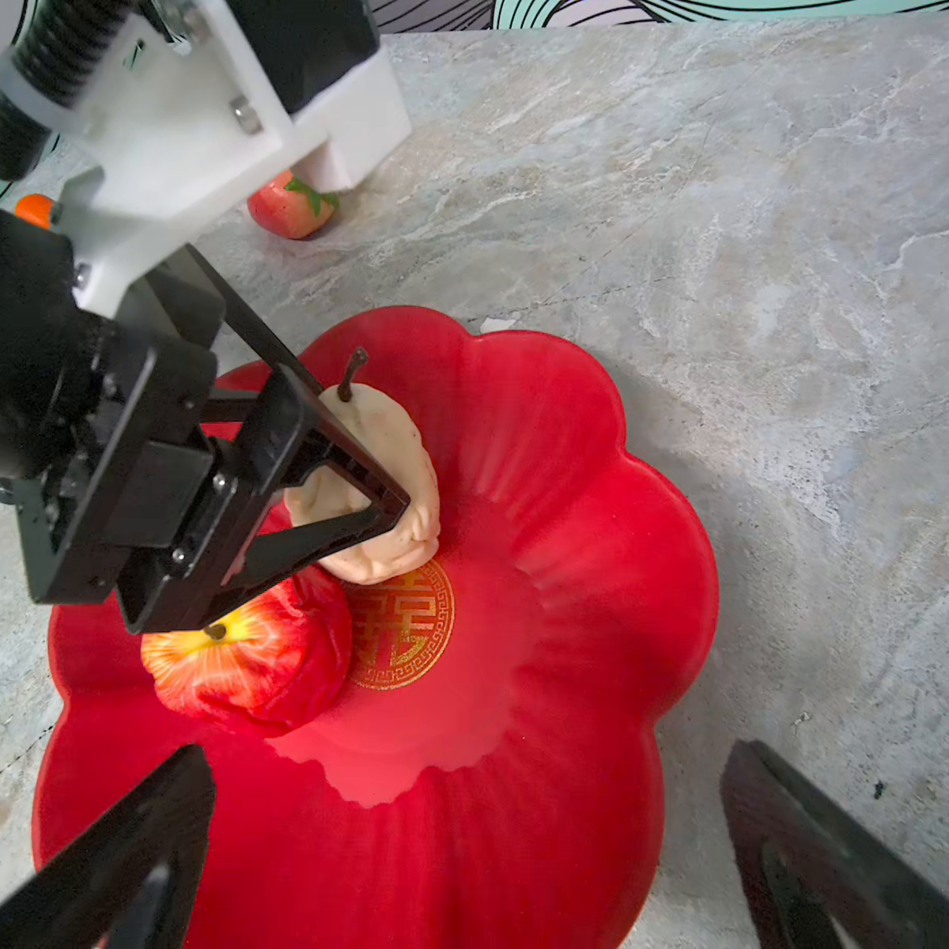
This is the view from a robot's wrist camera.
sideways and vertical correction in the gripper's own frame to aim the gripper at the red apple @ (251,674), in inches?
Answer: 2.8 inches left; 2.0 inches down.
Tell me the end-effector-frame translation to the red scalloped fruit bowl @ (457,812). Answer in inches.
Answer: 0.1 inches left; 3.9 inches down; 2.2 inches forward.
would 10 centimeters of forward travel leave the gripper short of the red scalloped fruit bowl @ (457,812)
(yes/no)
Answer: No.
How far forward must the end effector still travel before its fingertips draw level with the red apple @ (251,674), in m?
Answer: 0.070 meters.
